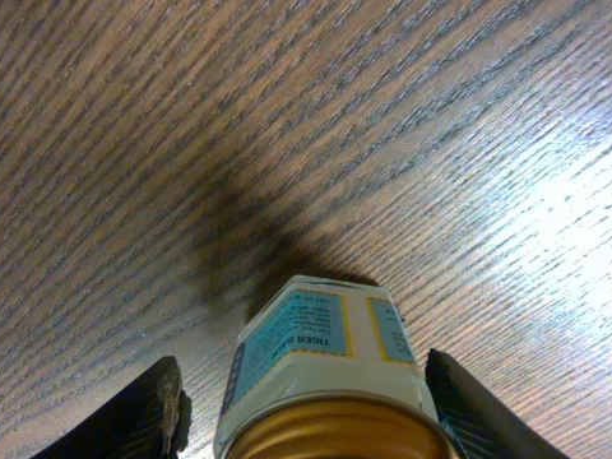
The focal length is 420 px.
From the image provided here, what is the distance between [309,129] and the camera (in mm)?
88

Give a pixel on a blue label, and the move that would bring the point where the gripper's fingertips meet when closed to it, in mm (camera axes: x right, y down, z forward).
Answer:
[310,324], offset (6, -16, -16)

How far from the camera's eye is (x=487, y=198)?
9.4cm

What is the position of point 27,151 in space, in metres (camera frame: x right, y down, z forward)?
(-0.062, -0.018, 0.089)

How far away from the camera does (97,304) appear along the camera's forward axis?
103 mm

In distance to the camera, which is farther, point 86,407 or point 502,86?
point 86,407

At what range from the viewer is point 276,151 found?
9.0cm

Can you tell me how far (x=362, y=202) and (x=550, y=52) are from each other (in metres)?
0.047

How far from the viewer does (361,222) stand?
3.78 inches

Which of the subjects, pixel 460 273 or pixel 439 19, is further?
pixel 460 273

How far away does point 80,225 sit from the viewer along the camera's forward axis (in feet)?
0.313

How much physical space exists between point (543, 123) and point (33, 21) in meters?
0.106

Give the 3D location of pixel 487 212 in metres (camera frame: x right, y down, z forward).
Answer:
(0.041, -0.004, 0.095)

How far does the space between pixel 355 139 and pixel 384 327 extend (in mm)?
39

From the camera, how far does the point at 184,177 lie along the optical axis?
92 millimetres

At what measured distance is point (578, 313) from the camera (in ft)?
0.346
